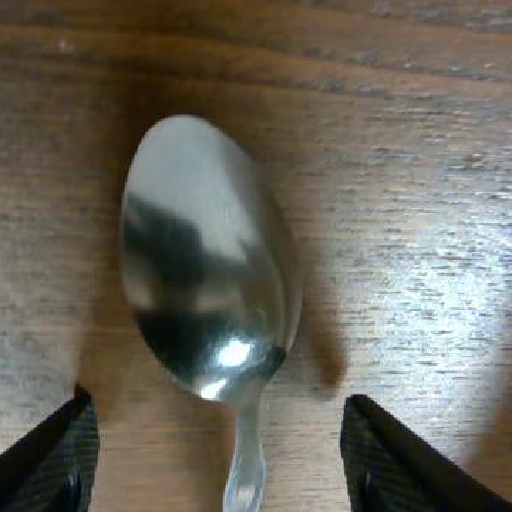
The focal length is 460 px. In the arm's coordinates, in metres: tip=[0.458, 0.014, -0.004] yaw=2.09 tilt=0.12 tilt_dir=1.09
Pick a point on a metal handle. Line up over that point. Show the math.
Metal handle: pixel (255, 475)
Where the gripper would land: (217, 406)
Error right in the image: about 0.008 m
Error up in the image: about -0.017 m
Image right, in the arm's axes = (cos(yaw), sin(yaw)) = (cos(2.09), sin(2.09)) = (-0.496, 0.868)
Image up, in the arm's axes = (-sin(yaw), cos(yaw)) = (-0.868, -0.496)
Move = error right * image right + error up * image up = 0.008 * (-0.496, 0.868) + (-0.017) * (-0.868, -0.496) = (0.011, 0.015) m
Goal = tip + move = (0.458, 0.014) + (0.011, 0.015) = (0.469, 0.029) m
Distance to move = sqrt(0.011^2 + 0.015^2) = 0.019 m
Lined up to begin with (within 0.02 m)? 0.019 < 0.02, so yes
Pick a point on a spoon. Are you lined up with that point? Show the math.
Spoon: pixel (208, 246)
Where the gripper would land: (217, 406)
Error right in the image: about -0.002 m
Error up in the image: about 0.046 m
Image right, in the arm's axes = (cos(yaw), sin(yaw)) = (cos(2.09), sin(2.09)) = (-0.496, 0.868)
Image up, in the arm's axes = (-sin(yaw), cos(yaw)) = (-0.868, -0.496)
Move = error right * image right + error up * image up = -0.002 * (-0.496, 0.868) + 0.046 * (-0.868, -0.496) = (-0.039, -0.025) m
Goal = tip + move = (0.458, 0.014) + (-0.039, -0.025) = (0.419, -0.011) m
Distance to move = sqrt((-0.039)^2 + (-0.025)^2) = 0.046 m
Lined up (within 0.02 m)? 0.046 >= 0.02, so no
